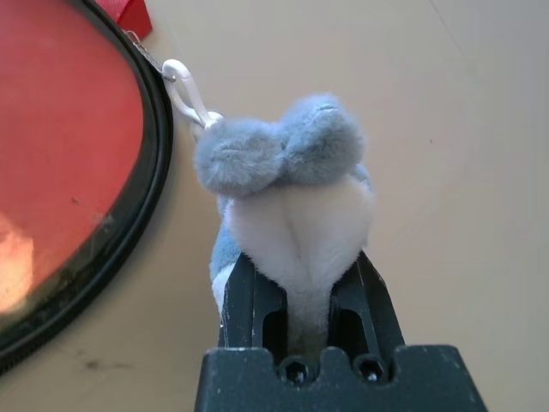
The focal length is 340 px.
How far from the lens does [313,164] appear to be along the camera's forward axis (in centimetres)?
8.0

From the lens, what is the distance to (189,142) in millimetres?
177

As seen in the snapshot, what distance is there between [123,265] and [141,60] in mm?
99

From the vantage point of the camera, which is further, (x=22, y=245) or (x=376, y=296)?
(x=22, y=245)

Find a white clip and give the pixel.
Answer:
[188, 86]

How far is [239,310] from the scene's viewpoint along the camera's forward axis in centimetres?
8.4

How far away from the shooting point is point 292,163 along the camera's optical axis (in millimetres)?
80

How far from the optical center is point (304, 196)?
3.31 inches

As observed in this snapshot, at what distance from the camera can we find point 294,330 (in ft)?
0.30

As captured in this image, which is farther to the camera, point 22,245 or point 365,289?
point 22,245

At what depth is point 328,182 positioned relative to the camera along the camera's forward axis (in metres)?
0.08

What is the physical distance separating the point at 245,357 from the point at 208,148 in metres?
0.05

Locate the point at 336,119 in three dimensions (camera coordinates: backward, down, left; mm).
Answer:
(-76, -20, -15)

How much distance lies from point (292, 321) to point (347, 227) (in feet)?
0.10

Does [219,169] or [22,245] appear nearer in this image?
[219,169]

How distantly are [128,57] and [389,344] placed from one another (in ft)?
0.54

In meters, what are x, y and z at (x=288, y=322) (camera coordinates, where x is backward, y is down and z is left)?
(-0.091, 0.031, -0.005)

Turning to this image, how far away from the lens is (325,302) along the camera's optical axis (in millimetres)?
90
